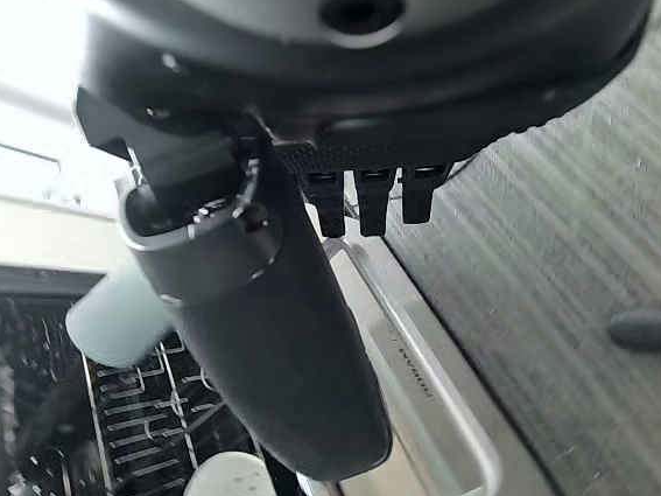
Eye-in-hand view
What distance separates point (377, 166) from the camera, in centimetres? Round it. 7 centimetres
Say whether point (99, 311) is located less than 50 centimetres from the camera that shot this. yes
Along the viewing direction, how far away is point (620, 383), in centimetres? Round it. 50 centimetres
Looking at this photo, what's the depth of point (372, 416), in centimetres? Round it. 9 centimetres
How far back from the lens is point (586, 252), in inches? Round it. 22 inches
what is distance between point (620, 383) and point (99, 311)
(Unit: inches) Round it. 26 inches
